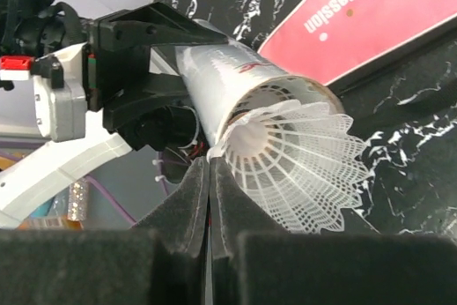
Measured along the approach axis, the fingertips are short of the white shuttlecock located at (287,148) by 1.5 in.
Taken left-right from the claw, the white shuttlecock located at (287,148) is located 1.6 in right.
